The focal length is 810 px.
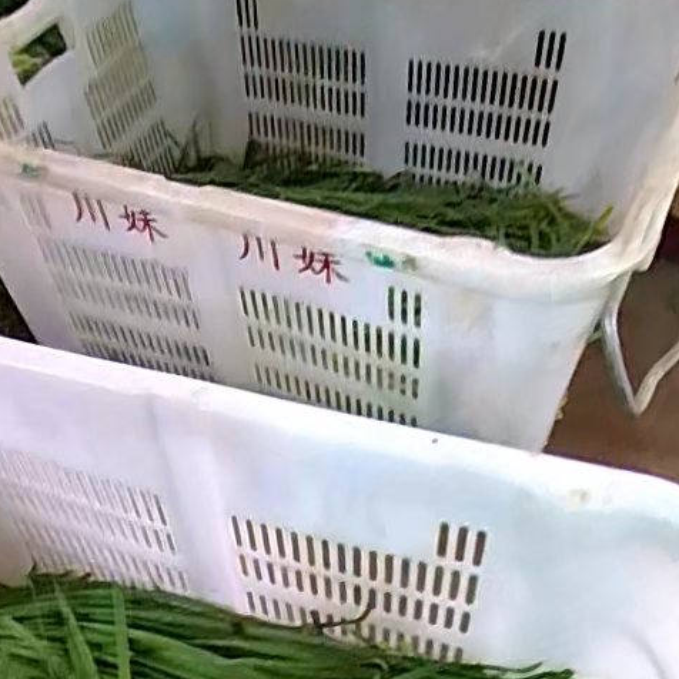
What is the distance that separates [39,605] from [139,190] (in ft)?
1.166

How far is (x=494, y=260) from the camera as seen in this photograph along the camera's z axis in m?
0.571

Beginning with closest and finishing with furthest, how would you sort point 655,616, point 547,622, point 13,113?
point 655,616, point 547,622, point 13,113

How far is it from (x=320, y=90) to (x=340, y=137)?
0.219ft

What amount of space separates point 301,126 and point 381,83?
0.483 ft

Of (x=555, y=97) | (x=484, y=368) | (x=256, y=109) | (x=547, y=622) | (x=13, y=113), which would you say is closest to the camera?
(x=547, y=622)

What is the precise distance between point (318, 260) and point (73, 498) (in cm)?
27.2

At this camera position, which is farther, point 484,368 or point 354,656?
point 484,368

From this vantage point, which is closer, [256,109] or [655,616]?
[655,616]

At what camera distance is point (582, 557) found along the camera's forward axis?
1.493 feet

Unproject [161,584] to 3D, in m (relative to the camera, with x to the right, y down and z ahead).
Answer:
(-0.152, 0.210, 0.666)

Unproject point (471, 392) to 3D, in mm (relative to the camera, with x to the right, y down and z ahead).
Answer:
(112, 47, 703)

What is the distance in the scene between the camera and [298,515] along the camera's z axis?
51.9 centimetres

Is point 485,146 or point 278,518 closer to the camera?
point 278,518

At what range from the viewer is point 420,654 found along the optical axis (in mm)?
595

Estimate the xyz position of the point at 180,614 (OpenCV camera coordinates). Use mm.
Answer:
(-133, 230, 650)

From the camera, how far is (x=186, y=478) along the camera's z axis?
1.747ft

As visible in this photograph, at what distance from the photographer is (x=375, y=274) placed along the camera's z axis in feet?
2.059

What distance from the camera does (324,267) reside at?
26.15 inches

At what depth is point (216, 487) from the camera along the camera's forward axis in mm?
526

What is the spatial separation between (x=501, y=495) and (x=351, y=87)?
2.565 ft

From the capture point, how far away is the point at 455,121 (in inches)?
42.11

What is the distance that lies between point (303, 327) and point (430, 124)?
17.82 inches
